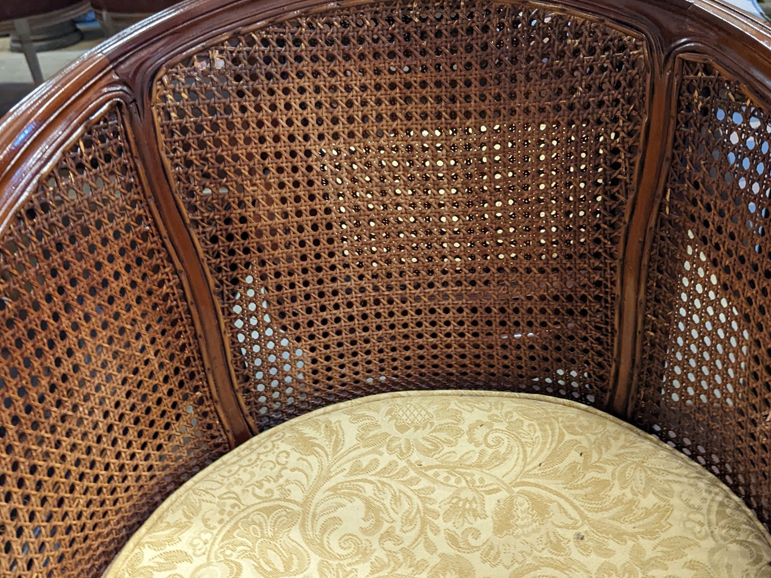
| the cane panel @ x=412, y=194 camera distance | 765 millimeters |
